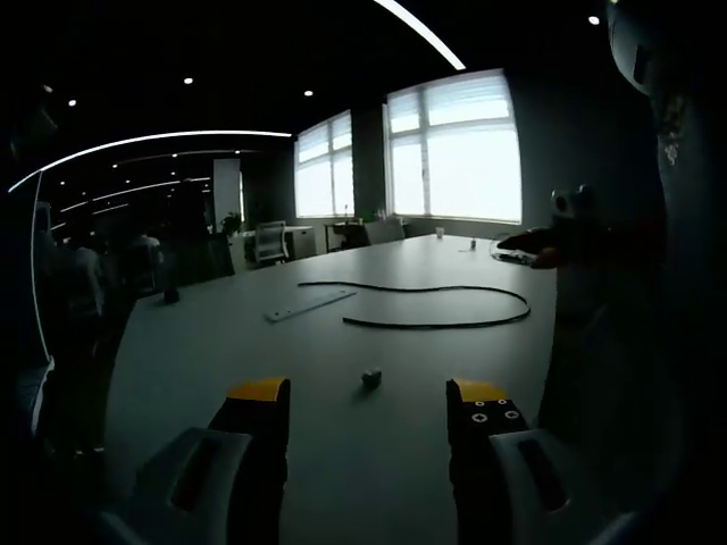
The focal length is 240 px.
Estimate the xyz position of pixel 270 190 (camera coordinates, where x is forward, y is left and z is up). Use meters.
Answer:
(6.000, 2.662, 2.390)

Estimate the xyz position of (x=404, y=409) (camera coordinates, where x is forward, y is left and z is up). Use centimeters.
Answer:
(29.0, -5.1, -18.0)

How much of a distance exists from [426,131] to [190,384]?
3256 mm

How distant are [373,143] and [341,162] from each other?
0.89 metres

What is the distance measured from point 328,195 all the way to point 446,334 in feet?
14.35

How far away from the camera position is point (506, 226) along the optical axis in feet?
7.13

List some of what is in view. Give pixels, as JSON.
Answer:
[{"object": "windows", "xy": [454, 149]}]

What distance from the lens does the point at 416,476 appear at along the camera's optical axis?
18.6 cm

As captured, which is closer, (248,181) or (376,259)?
(376,259)

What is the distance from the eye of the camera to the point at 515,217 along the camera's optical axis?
6.929 ft

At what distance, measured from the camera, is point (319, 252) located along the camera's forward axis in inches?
183.44

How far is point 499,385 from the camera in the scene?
309 millimetres

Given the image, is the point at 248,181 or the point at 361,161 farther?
the point at 248,181

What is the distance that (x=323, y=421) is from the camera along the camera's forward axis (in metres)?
0.27

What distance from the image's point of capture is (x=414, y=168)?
2912mm

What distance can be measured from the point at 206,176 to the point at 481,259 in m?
6.47

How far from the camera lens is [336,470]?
7.79 inches

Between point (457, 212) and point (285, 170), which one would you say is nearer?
point (457, 212)
